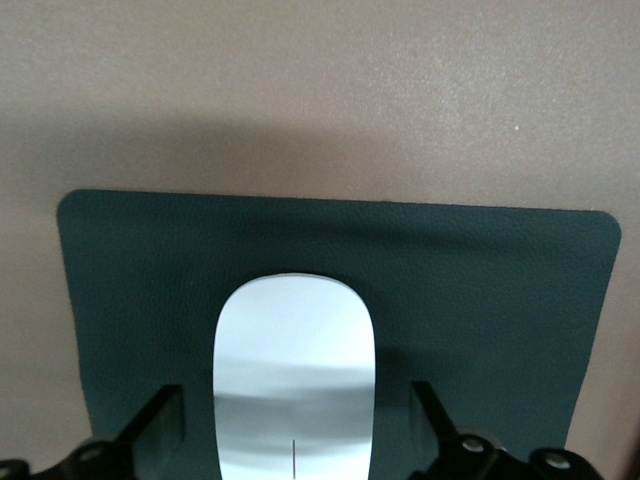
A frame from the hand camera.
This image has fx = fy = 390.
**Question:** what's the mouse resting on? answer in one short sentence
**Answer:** the mouse is on a dark mat.

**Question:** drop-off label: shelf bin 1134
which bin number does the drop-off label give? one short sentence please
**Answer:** the label gives bin 1134.

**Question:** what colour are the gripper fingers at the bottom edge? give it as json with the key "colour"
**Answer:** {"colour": "black"}

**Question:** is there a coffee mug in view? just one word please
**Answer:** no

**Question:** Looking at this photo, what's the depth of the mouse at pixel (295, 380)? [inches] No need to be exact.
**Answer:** 6 in

